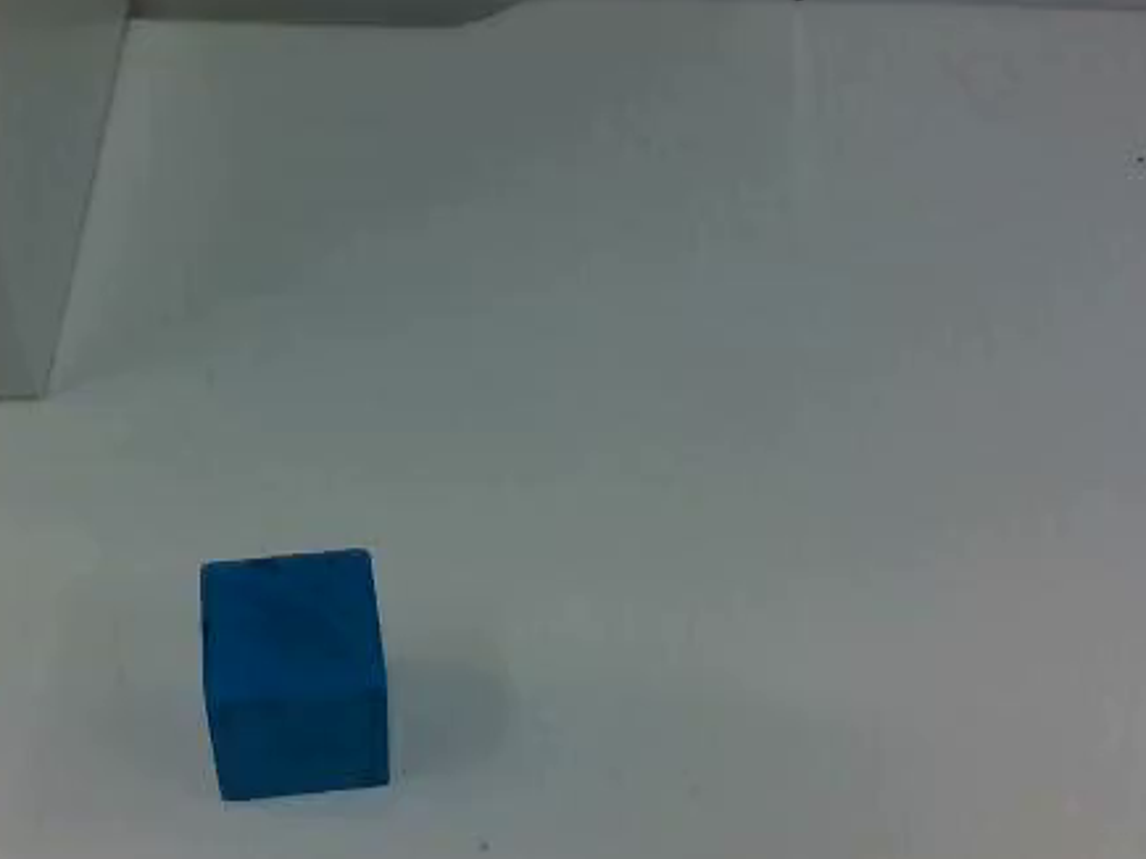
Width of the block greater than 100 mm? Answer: No.
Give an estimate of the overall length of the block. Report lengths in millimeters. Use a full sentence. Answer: In the real world, the longest dimension of the block is about 68 mm.
